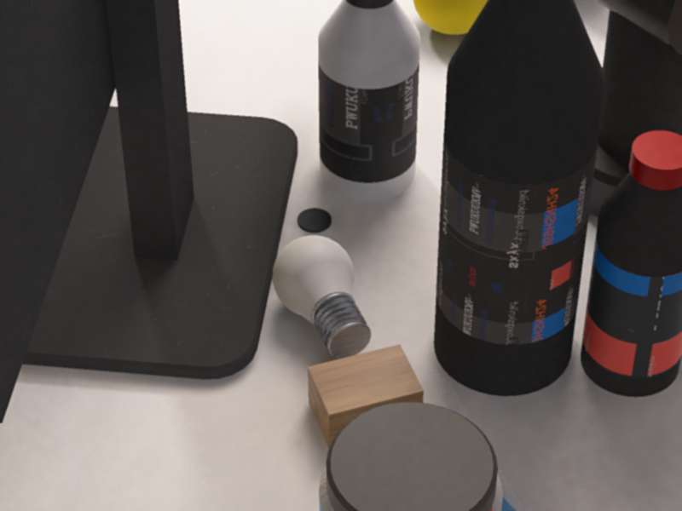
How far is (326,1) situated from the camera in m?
1.223

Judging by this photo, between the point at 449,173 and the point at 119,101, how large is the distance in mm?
187

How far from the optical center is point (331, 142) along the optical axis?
3.450ft

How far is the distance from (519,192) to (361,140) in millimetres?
200

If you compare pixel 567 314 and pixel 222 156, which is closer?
pixel 567 314

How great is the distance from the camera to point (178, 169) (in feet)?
3.279

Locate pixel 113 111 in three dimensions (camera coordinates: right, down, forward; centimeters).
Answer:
(-14.3, -9.1, 111.9)

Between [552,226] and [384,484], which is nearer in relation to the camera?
[384,484]

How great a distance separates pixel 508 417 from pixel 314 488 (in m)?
0.113

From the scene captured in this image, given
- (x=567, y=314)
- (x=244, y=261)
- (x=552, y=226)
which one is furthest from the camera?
(x=244, y=261)

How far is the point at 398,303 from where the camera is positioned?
100.7cm

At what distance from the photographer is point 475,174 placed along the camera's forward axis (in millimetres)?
859

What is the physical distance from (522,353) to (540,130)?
0.151 meters

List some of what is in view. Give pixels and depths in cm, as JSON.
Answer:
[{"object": "block", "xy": [360, 387], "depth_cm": 92.2}, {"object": "coin", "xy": [314, 220], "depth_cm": 105.5}]

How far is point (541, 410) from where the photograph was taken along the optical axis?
37.31 inches

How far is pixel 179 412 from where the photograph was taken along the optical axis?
0.947 m

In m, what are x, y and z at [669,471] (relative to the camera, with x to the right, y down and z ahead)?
(0.169, 0.111, 0.917)

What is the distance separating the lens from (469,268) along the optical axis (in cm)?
90.2
